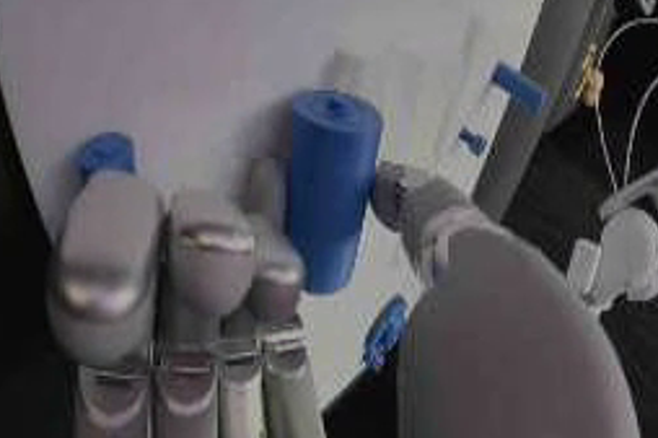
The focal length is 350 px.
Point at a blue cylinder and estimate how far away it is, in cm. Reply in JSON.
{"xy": [335, 138], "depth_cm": 11.3}
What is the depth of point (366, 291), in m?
0.276
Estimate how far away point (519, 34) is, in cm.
24.7
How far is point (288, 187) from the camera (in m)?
0.132
